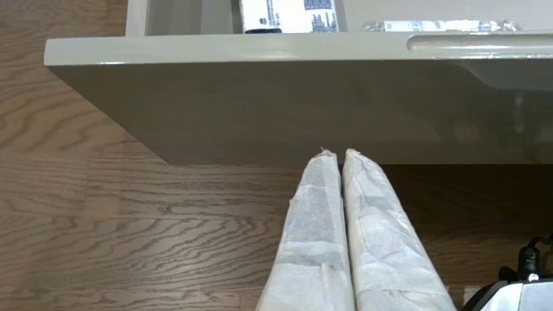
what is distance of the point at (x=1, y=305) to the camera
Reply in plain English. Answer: 86.2 centimeters or so.
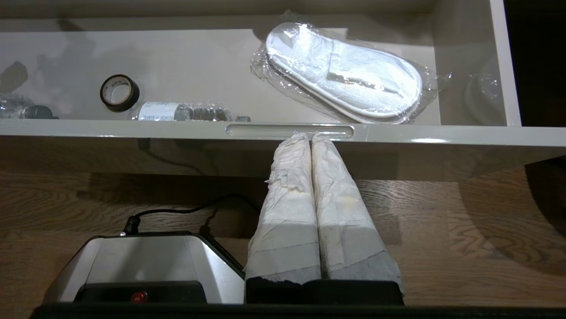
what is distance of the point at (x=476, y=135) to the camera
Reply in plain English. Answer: 24.9 centimeters or so.
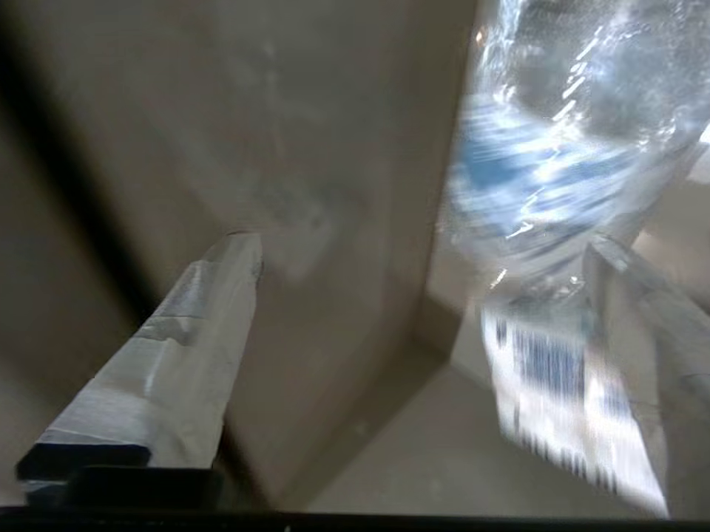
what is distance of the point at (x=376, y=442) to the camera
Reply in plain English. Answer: 30.8 centimeters or so.
